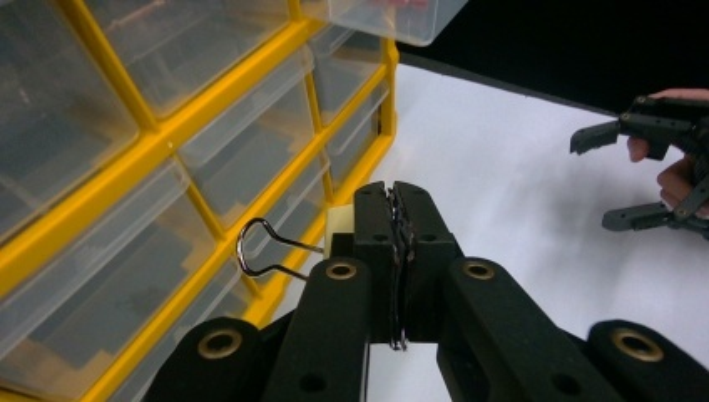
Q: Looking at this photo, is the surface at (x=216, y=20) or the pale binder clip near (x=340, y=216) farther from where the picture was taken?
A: the surface at (x=216, y=20)
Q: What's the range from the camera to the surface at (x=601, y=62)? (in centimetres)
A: 111.5 cm
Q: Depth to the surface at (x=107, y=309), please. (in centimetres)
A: 18.6 cm
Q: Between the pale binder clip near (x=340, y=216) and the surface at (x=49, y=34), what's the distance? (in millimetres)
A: 122 mm
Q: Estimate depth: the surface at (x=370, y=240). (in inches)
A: 3.2 in
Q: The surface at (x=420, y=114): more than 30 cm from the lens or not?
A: yes
